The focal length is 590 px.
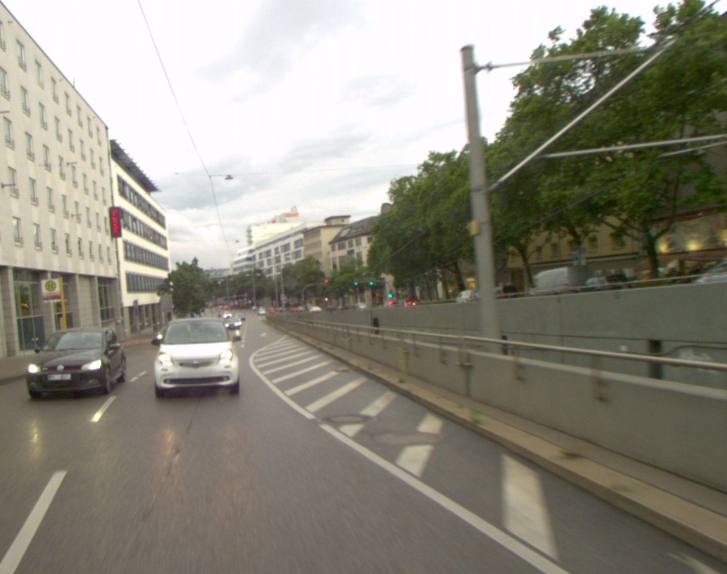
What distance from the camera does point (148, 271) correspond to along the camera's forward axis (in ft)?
233

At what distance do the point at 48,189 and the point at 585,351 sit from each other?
3198 cm

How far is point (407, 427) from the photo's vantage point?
8.38m

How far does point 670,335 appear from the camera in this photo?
1845 centimetres

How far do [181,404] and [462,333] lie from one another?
24.9m

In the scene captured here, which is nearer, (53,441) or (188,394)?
(53,441)

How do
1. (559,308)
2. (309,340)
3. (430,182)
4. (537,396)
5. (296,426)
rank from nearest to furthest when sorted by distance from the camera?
1. (537,396)
2. (296,426)
3. (559,308)
4. (309,340)
5. (430,182)

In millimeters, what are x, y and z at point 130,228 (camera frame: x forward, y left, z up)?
(62287, 26665, 6783)

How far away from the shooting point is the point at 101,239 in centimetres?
4802

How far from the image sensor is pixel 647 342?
63.6ft

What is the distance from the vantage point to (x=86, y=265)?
140 feet

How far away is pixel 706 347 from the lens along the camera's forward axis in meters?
17.2

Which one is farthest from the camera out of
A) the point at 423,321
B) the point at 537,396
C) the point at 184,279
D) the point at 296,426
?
the point at 184,279

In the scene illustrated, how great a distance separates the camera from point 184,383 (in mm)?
10431

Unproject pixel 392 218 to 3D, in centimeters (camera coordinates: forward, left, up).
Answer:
(7774, -242, 854)

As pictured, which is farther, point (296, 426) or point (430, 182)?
point (430, 182)

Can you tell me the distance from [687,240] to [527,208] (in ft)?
38.7

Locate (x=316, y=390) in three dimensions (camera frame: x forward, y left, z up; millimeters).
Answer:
(12298, 1131, -2164)

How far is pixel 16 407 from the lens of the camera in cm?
1028

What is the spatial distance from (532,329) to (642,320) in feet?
22.3

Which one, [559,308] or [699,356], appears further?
[559,308]

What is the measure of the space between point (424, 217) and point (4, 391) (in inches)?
2449

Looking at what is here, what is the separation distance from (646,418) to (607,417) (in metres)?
0.62
